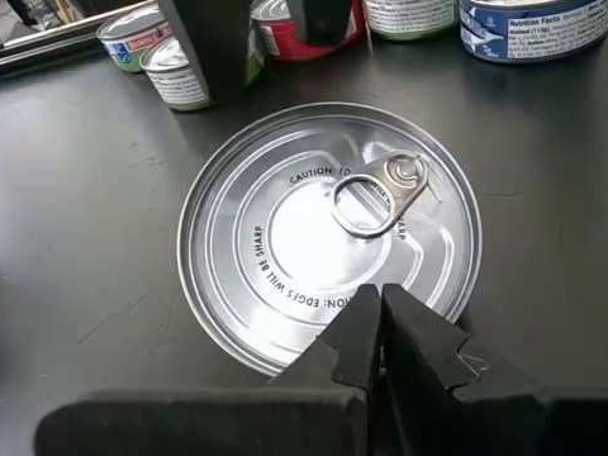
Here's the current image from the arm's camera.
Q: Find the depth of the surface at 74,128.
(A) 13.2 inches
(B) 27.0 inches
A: A
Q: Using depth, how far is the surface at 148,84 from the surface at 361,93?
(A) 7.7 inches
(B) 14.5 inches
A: A
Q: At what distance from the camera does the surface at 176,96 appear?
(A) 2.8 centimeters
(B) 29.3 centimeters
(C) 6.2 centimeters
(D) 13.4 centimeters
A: B
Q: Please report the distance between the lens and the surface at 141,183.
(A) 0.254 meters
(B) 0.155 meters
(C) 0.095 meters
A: A
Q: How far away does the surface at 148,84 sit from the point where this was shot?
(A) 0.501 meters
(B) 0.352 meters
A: B
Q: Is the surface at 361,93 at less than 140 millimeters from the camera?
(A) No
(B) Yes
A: A
